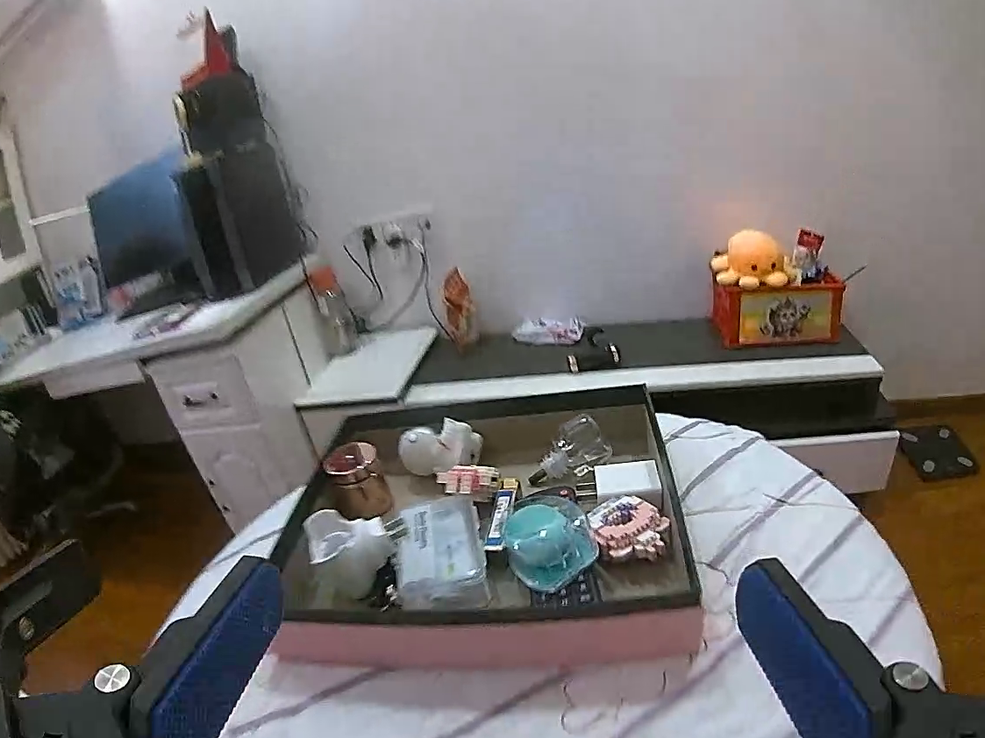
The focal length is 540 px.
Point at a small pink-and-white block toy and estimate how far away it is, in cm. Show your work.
Location: (480, 484)
Edges: (439, 483), (499, 483)
Apparent span = 499 − 439 = 60 px
Physical span ≈ 4.6 cm
Depth = focal length × physical span / apparent span = 540 × 4.6 / 60 = 41.4 cm
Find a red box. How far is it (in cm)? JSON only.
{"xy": [796, 314], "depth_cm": 119.4}
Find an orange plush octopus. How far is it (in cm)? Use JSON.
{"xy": [753, 259], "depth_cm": 115.9}
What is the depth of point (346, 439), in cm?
49.3
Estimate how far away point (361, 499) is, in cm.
43.5
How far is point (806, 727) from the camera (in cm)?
7.2
